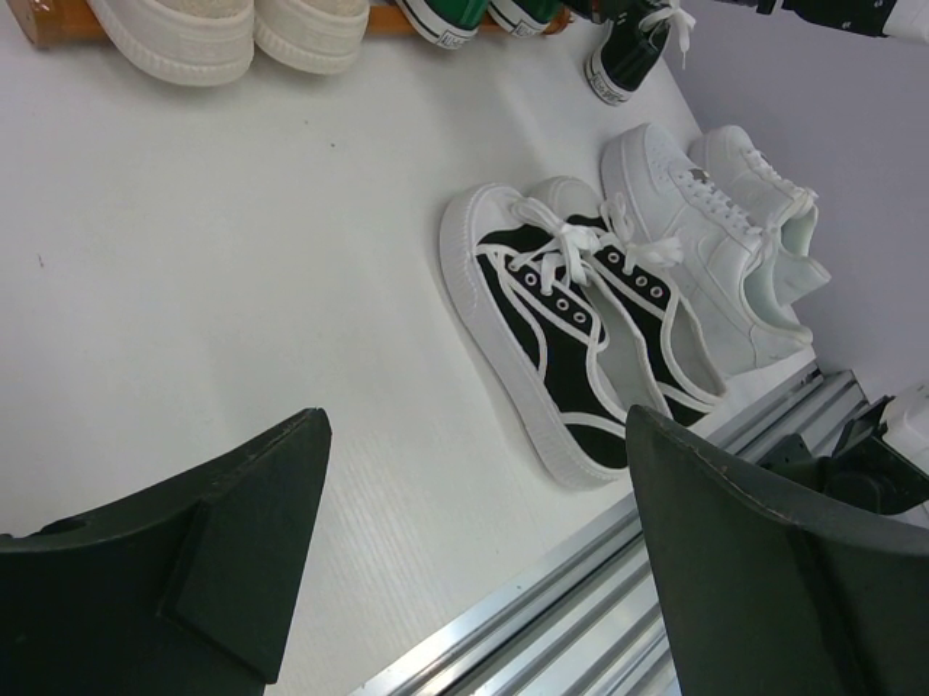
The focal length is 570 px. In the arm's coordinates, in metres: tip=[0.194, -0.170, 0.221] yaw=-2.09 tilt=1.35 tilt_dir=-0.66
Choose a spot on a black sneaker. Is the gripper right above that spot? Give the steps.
Black sneaker: pixel (514, 268)
Going straight down, the gripper lands at: (275, 521)
Error right in the picture ≈ 0.129 m
Error up in the picture ≈ 0.180 m
Picture right, in the arm's axes = (cos(yaw), sin(yaw)) = (cos(-2.09), sin(-2.09)) = (-0.496, -0.868)
Picture up, in the arm's axes = (-sin(yaw), cos(yaw)) = (0.868, -0.496)
Move = error right × picture right + error up × picture up = 0.129 × (-0.496, -0.868) + 0.180 × (0.868, -0.496) = (0.092, -0.201) m
New position = tip + move = (0.194, -0.170) + (0.092, -0.201) = (0.286, -0.371) m
Length of the move = √(0.092² + (-0.201)²) = 0.221 m
Lined up (within 0.02 m)? 0.221 ≥ 0.02, so no
